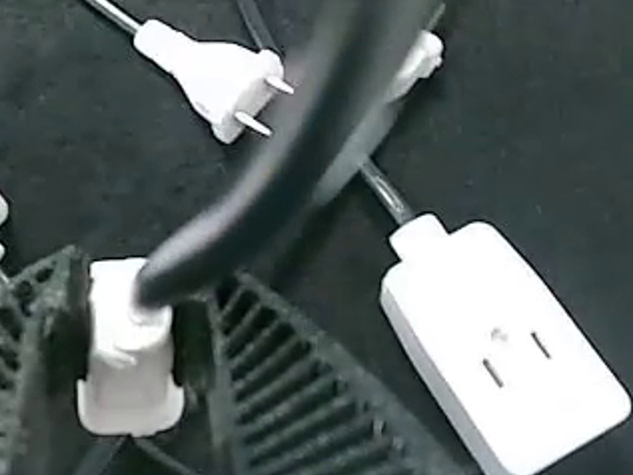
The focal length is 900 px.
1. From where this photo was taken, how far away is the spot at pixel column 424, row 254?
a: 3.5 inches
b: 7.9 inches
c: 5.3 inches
b
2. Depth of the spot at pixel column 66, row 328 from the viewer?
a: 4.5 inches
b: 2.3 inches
a
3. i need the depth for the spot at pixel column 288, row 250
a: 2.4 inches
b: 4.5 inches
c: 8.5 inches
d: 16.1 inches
c
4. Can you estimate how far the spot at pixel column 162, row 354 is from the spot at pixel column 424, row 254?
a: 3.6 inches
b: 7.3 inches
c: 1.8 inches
a
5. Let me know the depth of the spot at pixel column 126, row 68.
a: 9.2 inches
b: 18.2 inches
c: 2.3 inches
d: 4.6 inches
a
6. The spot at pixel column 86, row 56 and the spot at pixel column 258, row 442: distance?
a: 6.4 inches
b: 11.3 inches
a
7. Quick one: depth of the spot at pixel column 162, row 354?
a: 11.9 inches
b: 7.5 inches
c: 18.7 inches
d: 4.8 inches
d
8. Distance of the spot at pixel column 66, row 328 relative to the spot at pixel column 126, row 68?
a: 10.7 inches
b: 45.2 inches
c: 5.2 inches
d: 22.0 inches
c
